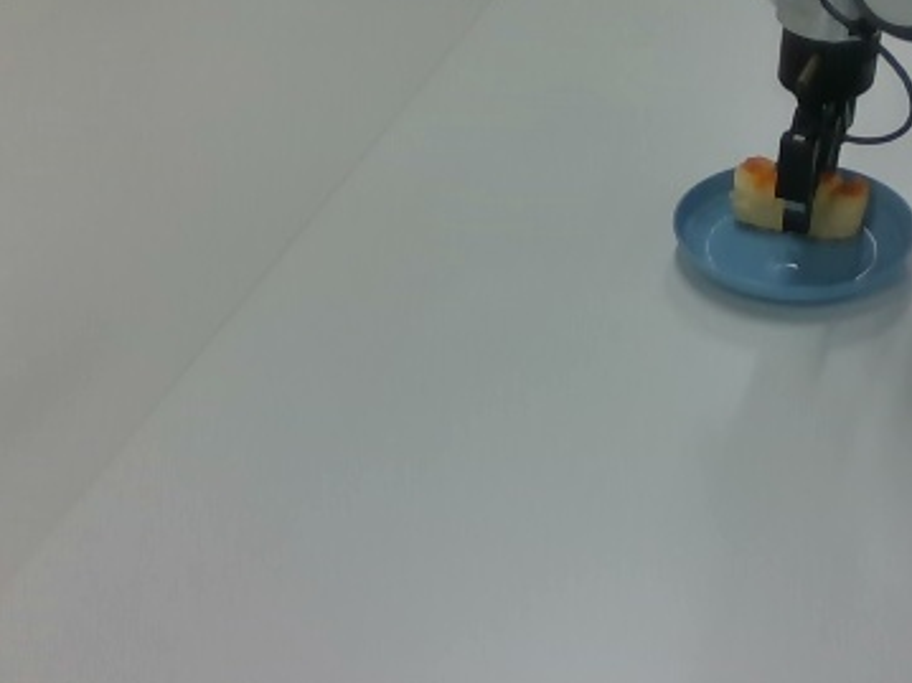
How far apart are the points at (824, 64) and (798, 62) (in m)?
0.020
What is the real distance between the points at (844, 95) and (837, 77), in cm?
1.8
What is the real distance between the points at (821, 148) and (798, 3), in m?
0.131
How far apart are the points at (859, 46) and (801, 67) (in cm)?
4.5
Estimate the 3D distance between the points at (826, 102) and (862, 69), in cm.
3.6
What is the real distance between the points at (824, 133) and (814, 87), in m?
0.043
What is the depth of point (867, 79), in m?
1.188
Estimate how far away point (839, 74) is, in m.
1.174
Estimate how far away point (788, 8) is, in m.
1.159
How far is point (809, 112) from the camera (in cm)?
119.9
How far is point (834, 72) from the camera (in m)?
1.173
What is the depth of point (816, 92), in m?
1.187
